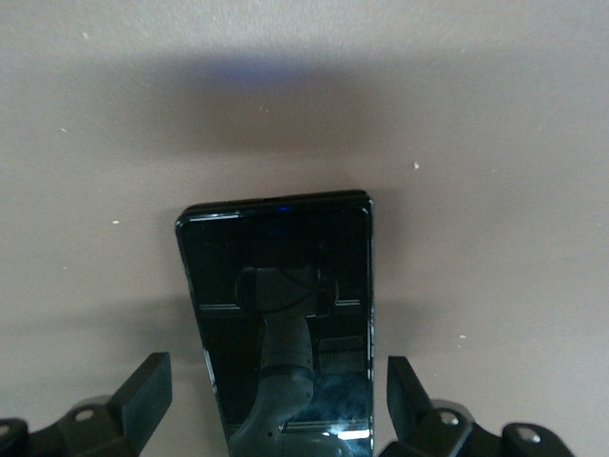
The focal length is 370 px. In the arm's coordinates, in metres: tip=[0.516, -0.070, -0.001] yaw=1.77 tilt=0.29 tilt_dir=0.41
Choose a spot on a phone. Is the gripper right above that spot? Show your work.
Phone: pixel (281, 323)
Going straight down, the gripper lands at: (282, 364)
Gap right in the image ~ -0.001 m
Gap up in the image ~ 0.028 m
Image right, in the arm's axes = (cos(yaw), sin(yaw)) = (cos(1.77), sin(1.77)) = (-0.198, 0.980)
Image up, in the arm's axes = (-sin(yaw), cos(yaw)) = (-0.980, -0.198)
Move = gap right * image right + gap up * image up = -0.001 * (-0.198, 0.980) + 0.028 * (-0.980, -0.198) = (-0.027, -0.007) m
New position = tip + move = (0.516, -0.070) + (-0.027, -0.007) = (0.489, -0.077) m
Length of the move = sqrt((-0.027)**2 + (-0.007)**2) = 0.028 m
Lined up (within 0.02 m)? 0.028 >= 0.02, so no
